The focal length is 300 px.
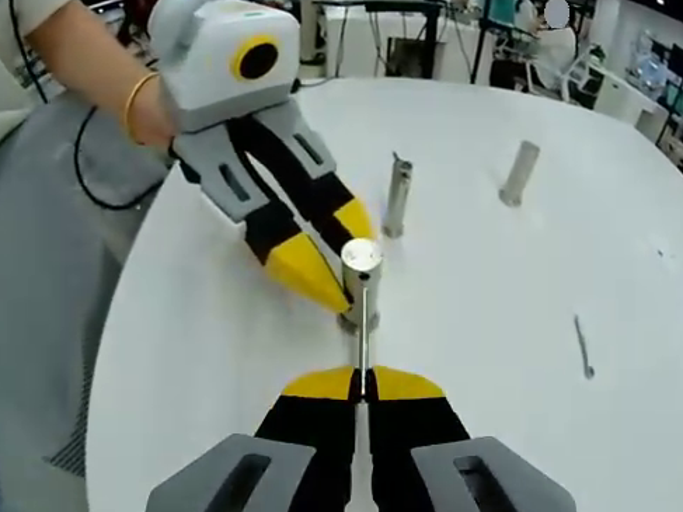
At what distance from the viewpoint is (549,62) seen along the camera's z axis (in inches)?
53.17

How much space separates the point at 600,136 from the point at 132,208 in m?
0.82

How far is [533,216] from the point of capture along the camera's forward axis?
245mm

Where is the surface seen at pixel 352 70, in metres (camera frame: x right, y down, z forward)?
(0.064, -1.234, 1.718)

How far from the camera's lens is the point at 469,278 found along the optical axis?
20.2 cm

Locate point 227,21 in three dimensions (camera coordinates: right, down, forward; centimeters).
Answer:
(-5.4, -10.5, 9.7)

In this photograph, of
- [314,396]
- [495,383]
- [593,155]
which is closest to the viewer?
[314,396]

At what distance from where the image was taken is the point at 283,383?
0.517 ft

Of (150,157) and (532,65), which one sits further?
(532,65)

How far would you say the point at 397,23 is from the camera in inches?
56.50

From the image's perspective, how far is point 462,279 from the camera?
202 mm

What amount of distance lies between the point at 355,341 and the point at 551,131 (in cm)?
48.9

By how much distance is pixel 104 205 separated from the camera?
0.24 metres

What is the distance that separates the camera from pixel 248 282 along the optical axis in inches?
7.94

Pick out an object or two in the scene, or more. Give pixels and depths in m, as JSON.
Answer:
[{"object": "loose cotter pin", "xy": [582, 344], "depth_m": 0.159}, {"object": "upright metal pin", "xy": [361, 272], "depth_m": 0.129}]

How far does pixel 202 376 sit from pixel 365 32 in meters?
2.01

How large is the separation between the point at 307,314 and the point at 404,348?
0.209 ft

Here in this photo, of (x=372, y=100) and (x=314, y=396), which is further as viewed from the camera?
(x=372, y=100)
